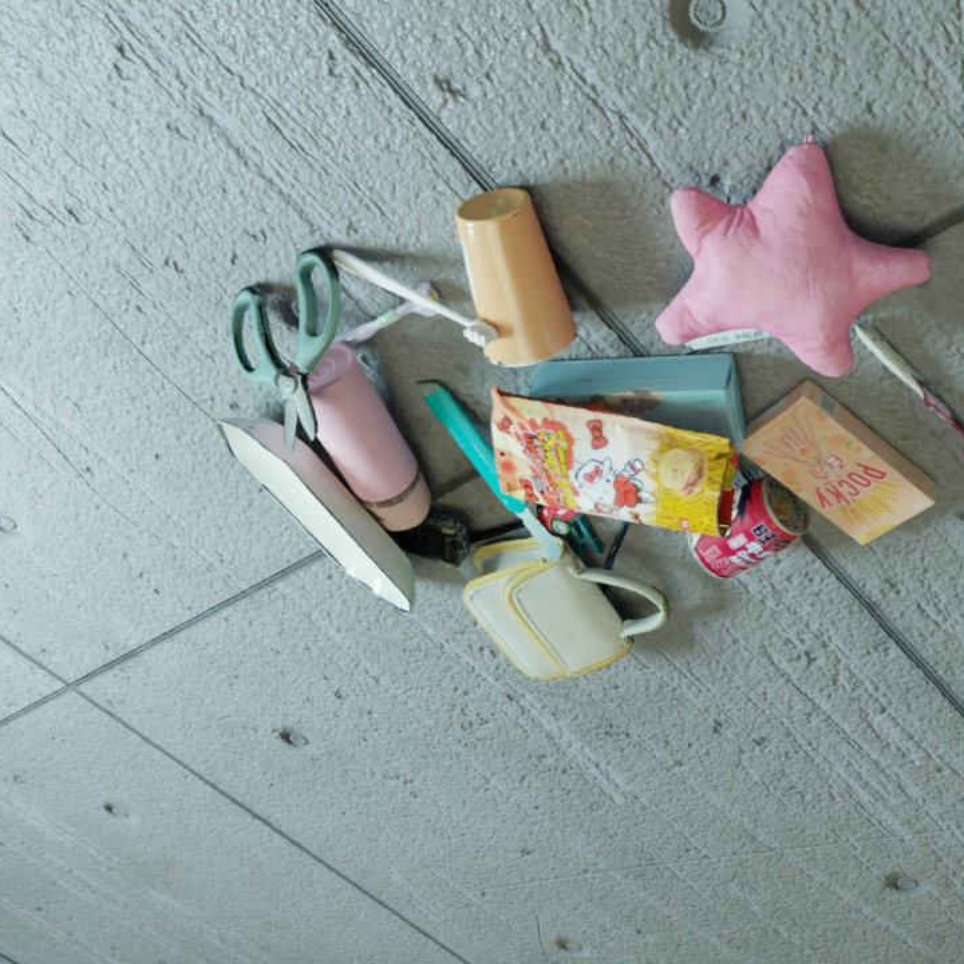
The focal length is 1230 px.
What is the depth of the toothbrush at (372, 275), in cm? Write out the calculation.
Edges: (333, 258), (495, 340)
True span parallel to the image plane: about 14.6 cm
Apparent span = sqrt((495 - 333)^2 + (340 - 258)^2) = 182 px
Depth = focal length * true span / apparent span = 1230 * 14.6 / 182 = 98.7 cm
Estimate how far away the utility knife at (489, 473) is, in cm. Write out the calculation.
Edges: (426, 381), (557, 558)
True span parallel to the image plane: about 20.1 cm
Apparent span = sqrt((557 - 426)^2 + (558 - 381)^2) = 220 px
Depth = focal length * true span / apparent span = 1230 * 20.1 / 220 = 112.4 cm
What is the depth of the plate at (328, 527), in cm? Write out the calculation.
Edges: (228, 418), (412, 609)
True span parallel to the image plane: about 25.6 cm
Apparent span = sqrt((412 - 228)^2 + (609 - 418)^2) = 265 px
Depth = focal length * true span / apparent span = 1230 * 25.6 / 265 = 118.8 cm
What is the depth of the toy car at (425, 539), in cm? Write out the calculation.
Edges: (390, 532), (468, 555)
True span parallel to the image plane: about 8.0 cm
Apparent span = sqrt((468 - 390)^2 + (555 - 532)^2) = 81 px
Depth = focal length * true span / apparent span = 1230 * 8.0 / 81 = 121.5 cm
